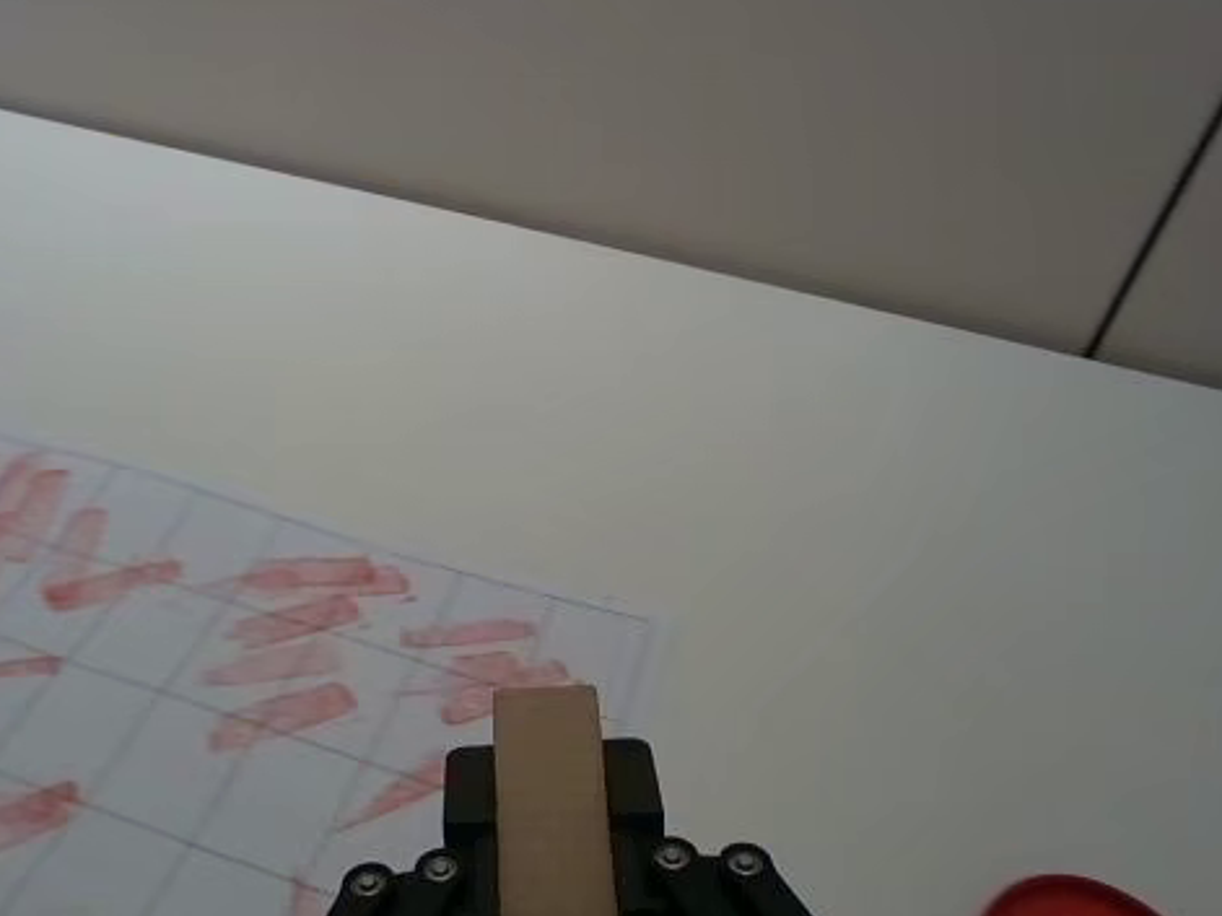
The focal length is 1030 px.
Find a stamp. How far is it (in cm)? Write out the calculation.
Location: (553, 836)
Edges: (497, 837), (608, 832)
Size in the image = √((608 − 497)² + (837 − 832)²) = 111 px
Actual size ≈ 1.7 cm
Depth = focal length × actual size ÷ size in the image = 1030 × 1.7 ÷ 111 = 15.8 cm
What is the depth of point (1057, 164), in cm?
39.8
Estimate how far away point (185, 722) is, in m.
0.304
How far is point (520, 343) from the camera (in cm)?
42.2
